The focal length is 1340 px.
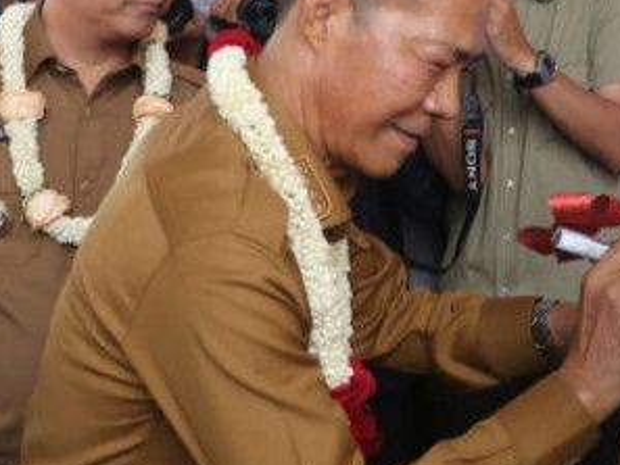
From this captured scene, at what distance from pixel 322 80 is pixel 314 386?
0.36 m

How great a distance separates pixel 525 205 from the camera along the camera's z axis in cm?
253

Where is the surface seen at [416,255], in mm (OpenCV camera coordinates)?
(220, 47, 2774)

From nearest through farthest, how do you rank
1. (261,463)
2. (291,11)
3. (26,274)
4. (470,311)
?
(261,463) → (291,11) → (470,311) → (26,274)

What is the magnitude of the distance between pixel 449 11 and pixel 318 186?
0.24 meters

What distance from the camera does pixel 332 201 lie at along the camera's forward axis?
4.82ft

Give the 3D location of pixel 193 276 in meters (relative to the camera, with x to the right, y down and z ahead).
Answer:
(-0.11, 0.04, 1.30)

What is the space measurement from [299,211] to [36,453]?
0.42 m

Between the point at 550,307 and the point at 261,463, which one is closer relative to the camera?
the point at 261,463

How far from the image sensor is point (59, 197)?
7.34 feet

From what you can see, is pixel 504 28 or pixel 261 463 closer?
pixel 261 463

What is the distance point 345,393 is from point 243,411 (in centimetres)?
32

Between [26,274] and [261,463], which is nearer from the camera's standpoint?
[261,463]

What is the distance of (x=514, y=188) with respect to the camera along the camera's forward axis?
2545 millimetres

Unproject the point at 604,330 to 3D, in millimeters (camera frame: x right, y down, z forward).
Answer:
(301, 100, 1372)

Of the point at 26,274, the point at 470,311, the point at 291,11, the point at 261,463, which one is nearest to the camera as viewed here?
the point at 261,463

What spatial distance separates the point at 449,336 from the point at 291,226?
0.45 m

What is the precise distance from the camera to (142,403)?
141 centimetres

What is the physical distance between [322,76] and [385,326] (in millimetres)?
482

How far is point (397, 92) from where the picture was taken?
1443mm

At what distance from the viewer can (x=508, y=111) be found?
2553mm

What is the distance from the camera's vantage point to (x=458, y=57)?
1.45 metres

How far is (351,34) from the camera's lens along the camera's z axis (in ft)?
4.75
